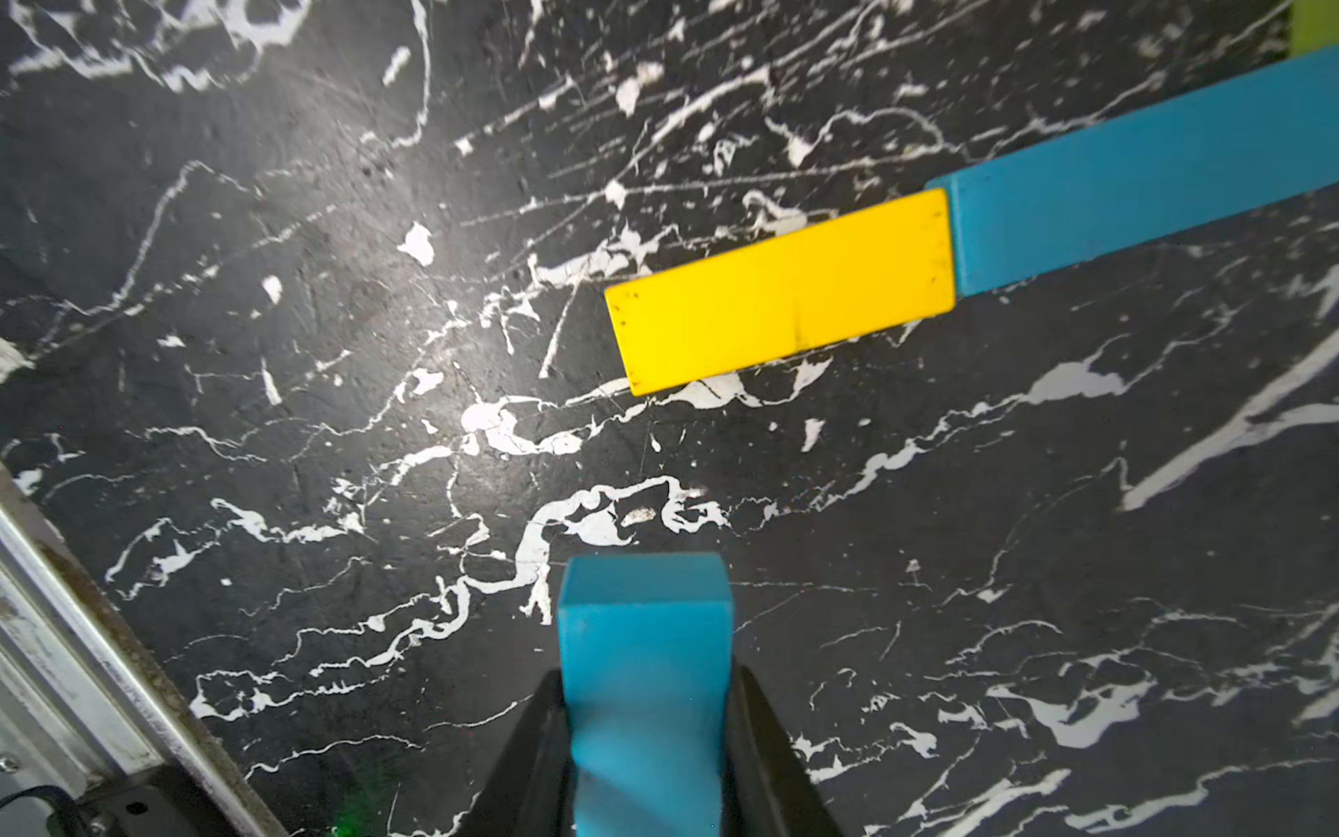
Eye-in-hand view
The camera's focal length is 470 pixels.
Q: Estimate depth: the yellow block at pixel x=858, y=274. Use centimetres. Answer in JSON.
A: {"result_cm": 12.4}
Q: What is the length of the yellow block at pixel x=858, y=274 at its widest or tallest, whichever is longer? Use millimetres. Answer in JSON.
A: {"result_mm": 91}
